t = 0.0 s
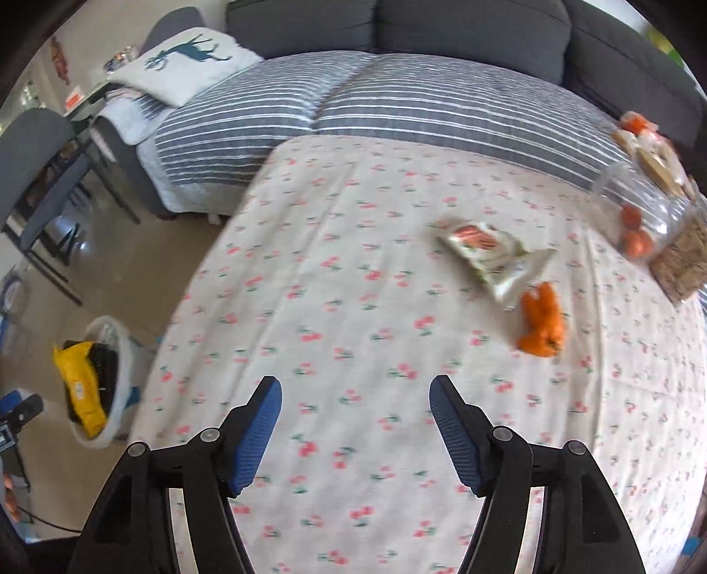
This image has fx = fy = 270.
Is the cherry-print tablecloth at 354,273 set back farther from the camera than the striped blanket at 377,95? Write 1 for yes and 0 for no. 0
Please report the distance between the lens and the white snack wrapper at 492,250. 23.5 centimetres
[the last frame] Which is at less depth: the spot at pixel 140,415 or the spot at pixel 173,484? The spot at pixel 173,484
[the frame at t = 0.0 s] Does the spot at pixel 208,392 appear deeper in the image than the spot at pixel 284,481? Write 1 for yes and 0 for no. 1
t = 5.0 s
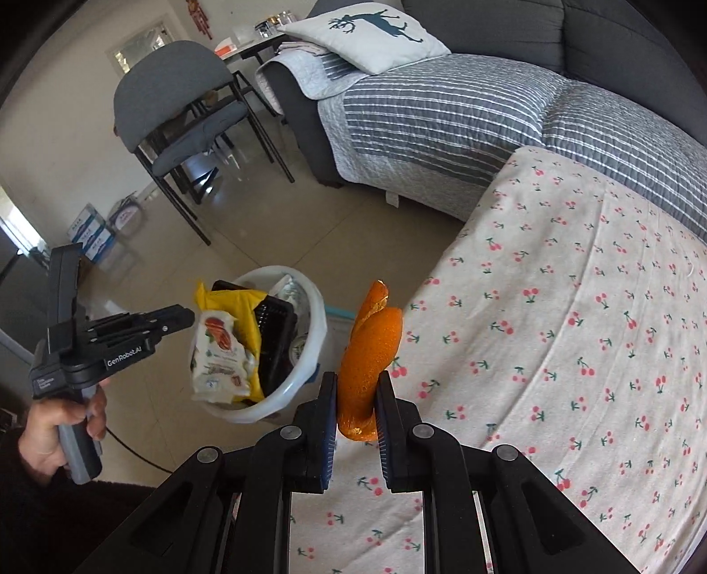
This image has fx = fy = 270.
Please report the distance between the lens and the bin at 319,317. 25.7 centimetres
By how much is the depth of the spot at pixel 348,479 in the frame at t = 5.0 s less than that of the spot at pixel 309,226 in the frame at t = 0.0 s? 11.7 centimetres
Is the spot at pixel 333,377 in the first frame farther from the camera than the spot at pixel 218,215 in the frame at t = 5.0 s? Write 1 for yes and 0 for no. 0
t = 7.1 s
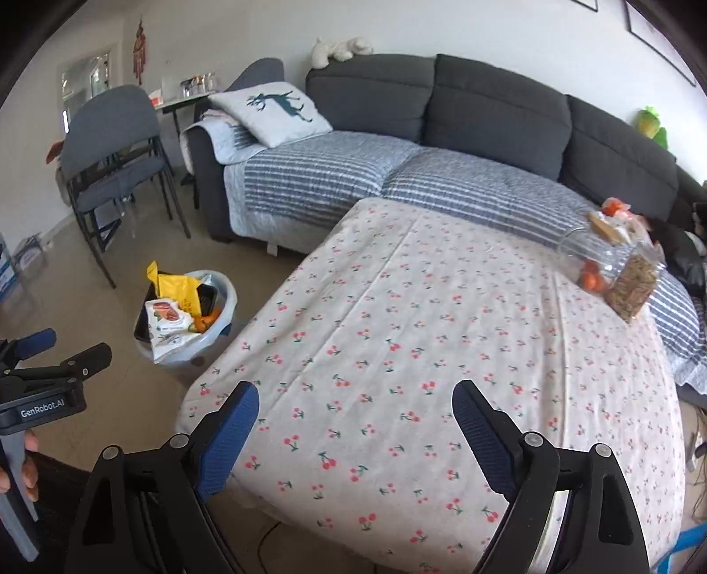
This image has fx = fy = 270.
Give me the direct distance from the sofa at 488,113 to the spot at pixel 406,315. 95.0 centimetres
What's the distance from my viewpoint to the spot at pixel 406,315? 34.5 centimetres
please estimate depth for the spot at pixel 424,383 26.9 centimetres
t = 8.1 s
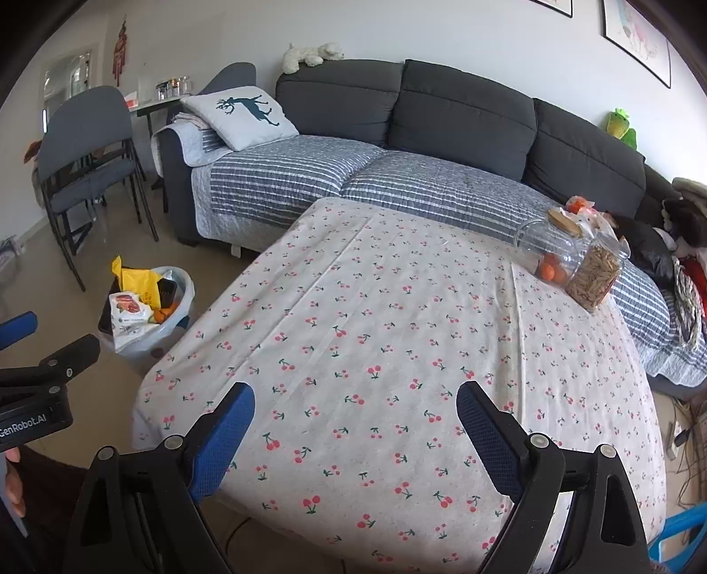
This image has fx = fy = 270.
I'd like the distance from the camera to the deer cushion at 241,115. 77.6 centimetres
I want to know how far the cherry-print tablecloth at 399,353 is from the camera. 30.2 centimetres
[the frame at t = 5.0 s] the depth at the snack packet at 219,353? 24.2 centimetres
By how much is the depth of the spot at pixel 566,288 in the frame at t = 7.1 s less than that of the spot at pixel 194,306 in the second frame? 43.7 centimetres
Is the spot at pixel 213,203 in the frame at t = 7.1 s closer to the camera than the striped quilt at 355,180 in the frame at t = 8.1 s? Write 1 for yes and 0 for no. 0
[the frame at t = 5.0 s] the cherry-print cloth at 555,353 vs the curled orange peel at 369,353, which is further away The cherry-print cloth
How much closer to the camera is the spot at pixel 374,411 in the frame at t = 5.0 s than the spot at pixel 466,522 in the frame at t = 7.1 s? 4.9 centimetres
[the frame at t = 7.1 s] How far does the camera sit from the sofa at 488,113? 80.0 centimetres
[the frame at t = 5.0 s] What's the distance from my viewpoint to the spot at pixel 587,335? 15.8 centimetres
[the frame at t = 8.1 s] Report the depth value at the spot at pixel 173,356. 26.7 centimetres
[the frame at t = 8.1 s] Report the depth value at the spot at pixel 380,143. 102.1 centimetres
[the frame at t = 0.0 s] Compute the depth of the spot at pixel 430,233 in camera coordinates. 25.6 centimetres
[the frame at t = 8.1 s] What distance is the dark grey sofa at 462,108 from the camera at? 85.9 centimetres
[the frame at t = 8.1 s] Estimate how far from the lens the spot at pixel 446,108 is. 87.8 centimetres
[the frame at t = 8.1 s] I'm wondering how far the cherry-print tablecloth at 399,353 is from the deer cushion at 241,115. 94.7 centimetres
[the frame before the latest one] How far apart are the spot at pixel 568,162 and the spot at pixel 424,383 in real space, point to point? 108.2 centimetres
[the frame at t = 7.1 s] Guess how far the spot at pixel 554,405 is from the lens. 23.3 centimetres
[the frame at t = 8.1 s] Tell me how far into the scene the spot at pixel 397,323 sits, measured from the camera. 33.9 centimetres
